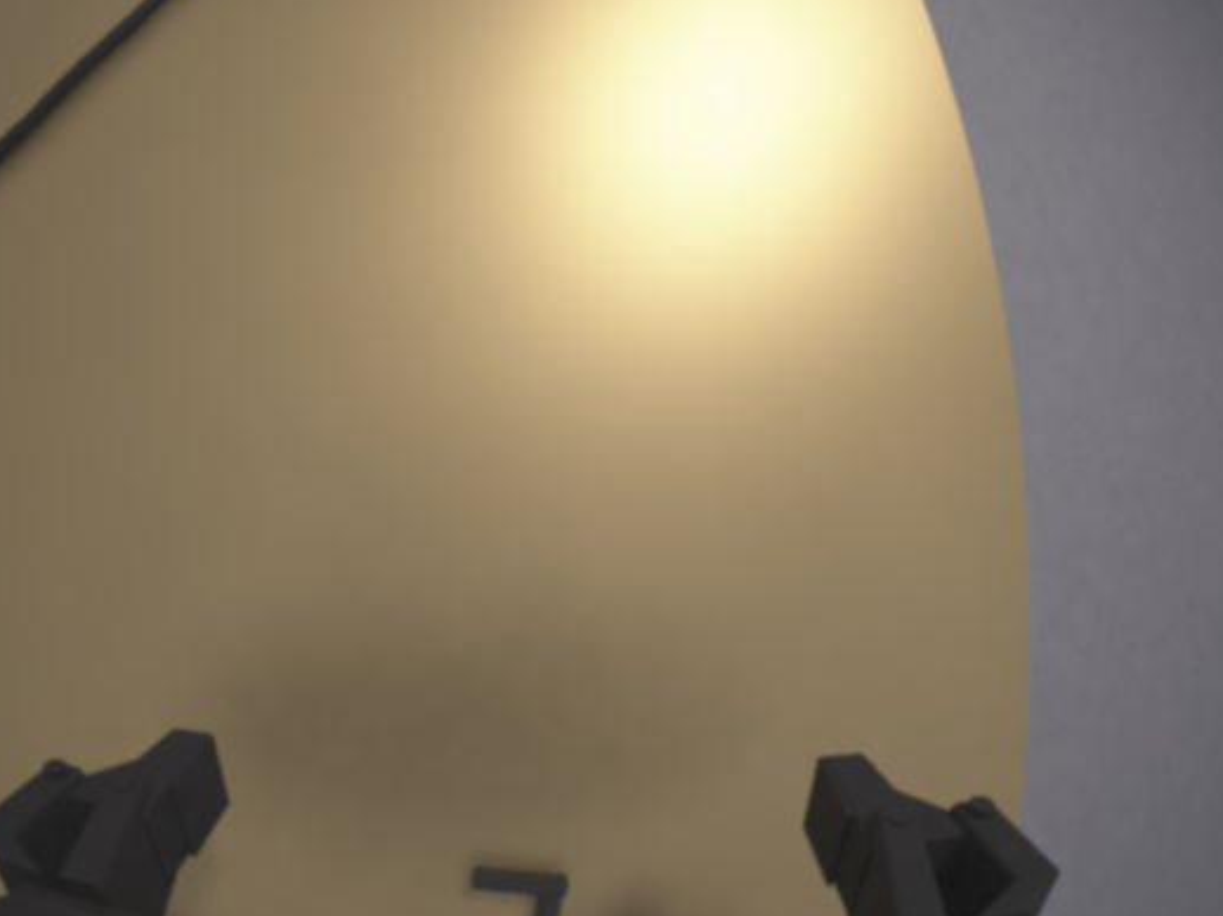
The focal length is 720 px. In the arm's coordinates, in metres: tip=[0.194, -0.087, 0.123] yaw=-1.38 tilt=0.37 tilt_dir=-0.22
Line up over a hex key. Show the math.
Hex key: at (544, 912)
Spot straight below the gripper: (493, 739)
Offset right in the image ≈ 0.011 m
Offset up in the image ≈ -0.042 m
Image right, in the arm's axes = (cos(yaw), sin(yaw)) = (cos(-1.38), sin(-1.38)) = (0.190, -0.982)
Image up, in the arm's axes = (-sin(yaw), cos(yaw)) = (0.982, 0.190)
Move = offset right * image right + offset up * image up = 0.011 * (0.190, -0.982) + (-0.042) * (0.982, 0.190) = (-0.039, -0.019) m
Target = tip + move = (0.194, -0.087) + (-0.039, -0.019) = (0.155, -0.106) m
Length of the move = sqrt((-0.039)^2 + (-0.019)^2) = 0.043 m
Already lined up (within 0.02 m)? 0.043 >= 0.02, so no
